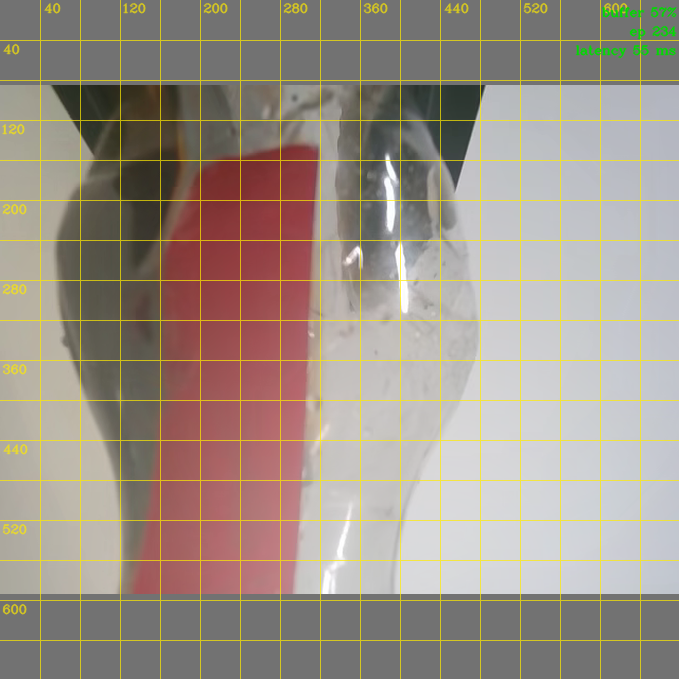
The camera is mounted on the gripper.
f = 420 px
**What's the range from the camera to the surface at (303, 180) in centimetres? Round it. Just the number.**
8

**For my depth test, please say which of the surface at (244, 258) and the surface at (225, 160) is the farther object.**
surface at (244, 258)

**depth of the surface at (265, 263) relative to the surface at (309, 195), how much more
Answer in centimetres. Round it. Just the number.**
3

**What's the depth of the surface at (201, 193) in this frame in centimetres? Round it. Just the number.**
9

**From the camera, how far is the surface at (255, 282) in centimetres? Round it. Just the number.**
12

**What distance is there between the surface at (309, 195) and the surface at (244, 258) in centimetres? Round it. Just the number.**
4

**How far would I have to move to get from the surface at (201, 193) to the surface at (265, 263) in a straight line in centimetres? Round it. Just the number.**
3

